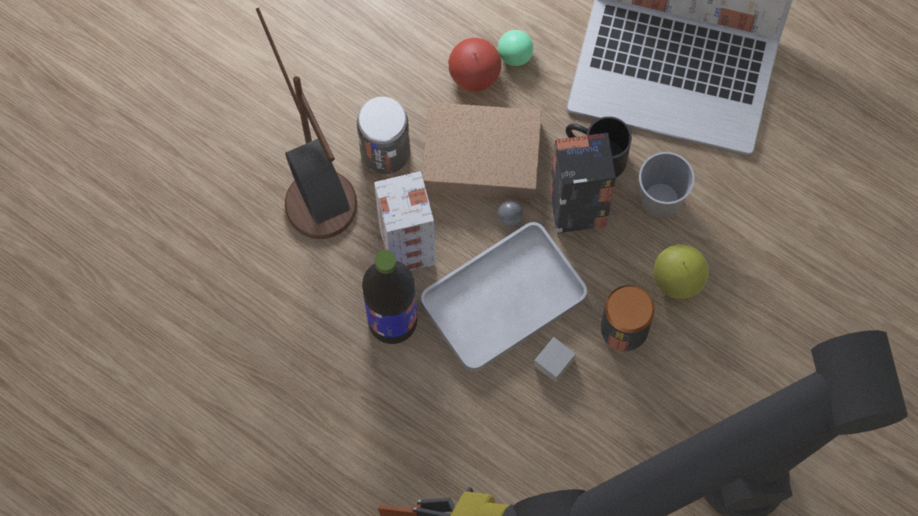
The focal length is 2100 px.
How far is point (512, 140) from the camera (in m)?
3.247
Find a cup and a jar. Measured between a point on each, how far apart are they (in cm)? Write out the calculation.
Cup: pixel (665, 183), depth ≈ 327.2 cm
Jar: pixel (384, 135), depth ≈ 315.2 cm
Offset in the image plane ≈ 44.0 cm
Depth offset = 327.2 - 315.2 = 12.0 cm
Total distance = √(offset in the image plane² + depth offset²) = √(44.0² + 12.0²) = 45.6 cm
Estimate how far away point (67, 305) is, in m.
3.220
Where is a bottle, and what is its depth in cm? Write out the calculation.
Position in the image: (389, 299)
Opposite edges: (364, 299), (414, 294)
Span in the image = √((414 - 364)² + (299 - 294)²) = 50 px
Real span ≈ 7.2 cm
Distance = focal length × real span / span in the image = 2100 × 7.2 / 50 = 302.4 cm
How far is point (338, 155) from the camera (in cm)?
329.4
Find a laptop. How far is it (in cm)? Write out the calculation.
Position in the image: (680, 67)
Opposite edges: (585, 34), (770, 78)
Span in the image = √((770 - 585)² + (78 - 34)²) = 190 px
Real span ≈ 30.1 cm
Distance = focal length × real span / span in the image = 2100 × 30.1 / 190 = 332.7 cm
